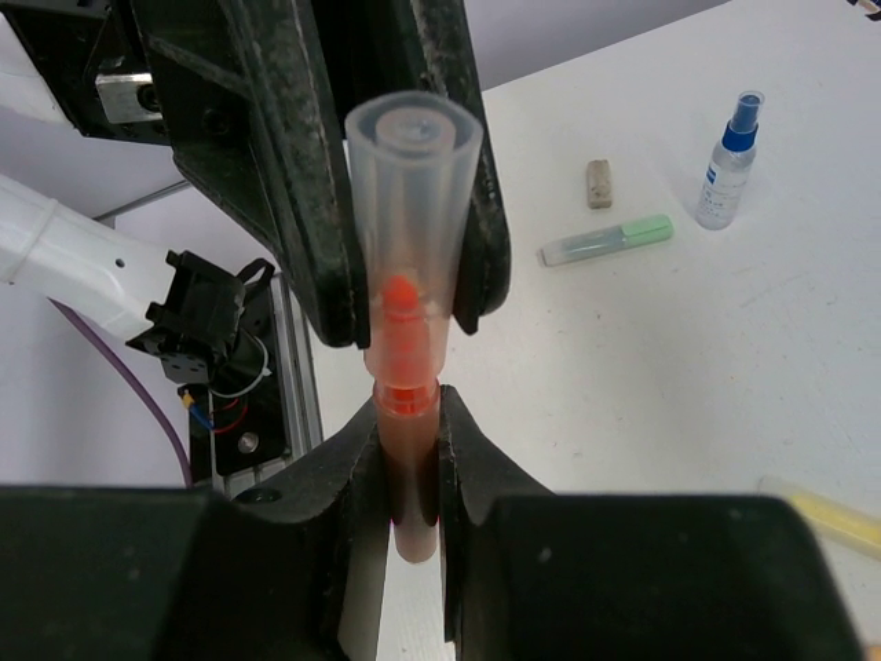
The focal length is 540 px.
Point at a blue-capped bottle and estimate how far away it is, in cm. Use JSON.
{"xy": [733, 159], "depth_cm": 42.2}
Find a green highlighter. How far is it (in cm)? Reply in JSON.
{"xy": [655, 227], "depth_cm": 48.7}
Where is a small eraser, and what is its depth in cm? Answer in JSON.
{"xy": [598, 168], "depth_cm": 53.7}
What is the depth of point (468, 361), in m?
0.483
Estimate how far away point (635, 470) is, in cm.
40.8
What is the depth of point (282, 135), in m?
0.062
